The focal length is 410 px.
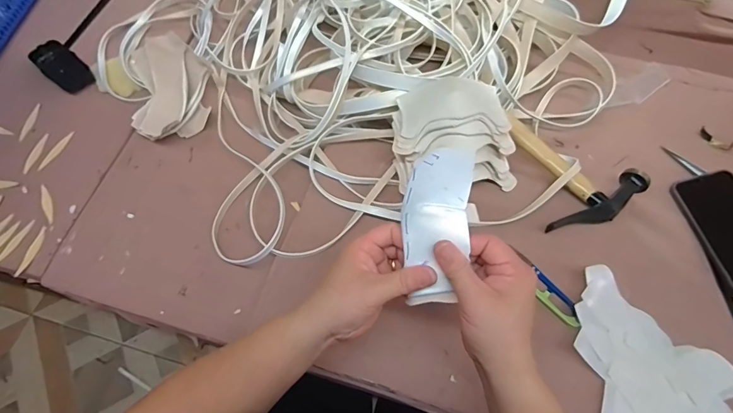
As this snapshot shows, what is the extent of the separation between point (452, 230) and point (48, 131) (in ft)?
2.11

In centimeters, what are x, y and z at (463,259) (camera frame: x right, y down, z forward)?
(7.7, 4.1, 32.4)

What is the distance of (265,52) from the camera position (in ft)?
2.12

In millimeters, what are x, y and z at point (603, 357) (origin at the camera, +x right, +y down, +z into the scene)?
(246, 157, 429)

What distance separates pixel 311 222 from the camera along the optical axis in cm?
52.9

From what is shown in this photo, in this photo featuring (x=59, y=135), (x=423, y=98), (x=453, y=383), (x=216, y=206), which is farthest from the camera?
(x=59, y=135)

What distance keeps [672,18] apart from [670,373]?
0.50 meters

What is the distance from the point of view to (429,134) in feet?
1.59

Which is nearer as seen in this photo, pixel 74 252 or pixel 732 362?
pixel 732 362

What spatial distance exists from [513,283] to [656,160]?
1.302 feet

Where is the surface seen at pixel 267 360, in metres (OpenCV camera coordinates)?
(-0.083, 0.129, 0.347)

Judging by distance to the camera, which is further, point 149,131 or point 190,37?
point 190,37

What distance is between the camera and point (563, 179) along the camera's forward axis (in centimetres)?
51.0

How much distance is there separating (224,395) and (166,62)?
1.564 feet

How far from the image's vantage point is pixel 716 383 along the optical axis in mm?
445

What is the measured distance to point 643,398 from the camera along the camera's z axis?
0.42 meters

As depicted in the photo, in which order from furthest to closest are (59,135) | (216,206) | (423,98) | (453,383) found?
(59,135) > (216,206) > (423,98) > (453,383)

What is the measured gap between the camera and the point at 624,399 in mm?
422

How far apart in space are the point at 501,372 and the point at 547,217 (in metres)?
0.26

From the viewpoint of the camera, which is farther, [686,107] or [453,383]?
[686,107]

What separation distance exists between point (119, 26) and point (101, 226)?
1.182 feet

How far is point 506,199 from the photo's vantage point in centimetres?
52.7

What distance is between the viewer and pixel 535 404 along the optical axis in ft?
1.01
